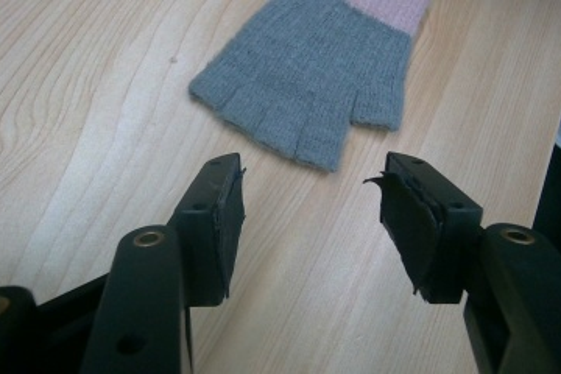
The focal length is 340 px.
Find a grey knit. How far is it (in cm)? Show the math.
Position in the image: (304, 77)
Opposite edges: (234, 38), (400, 122)
Span in the image = √((400 - 234)² + (122 - 38)²) = 186 px
Real span ≈ 11.1 cm
Distance = focal length × real span / span in the image = 340 × 11.1 / 186 = 20.3 cm
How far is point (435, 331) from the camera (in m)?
0.177
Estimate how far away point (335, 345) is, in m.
0.167
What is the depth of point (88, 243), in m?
0.160
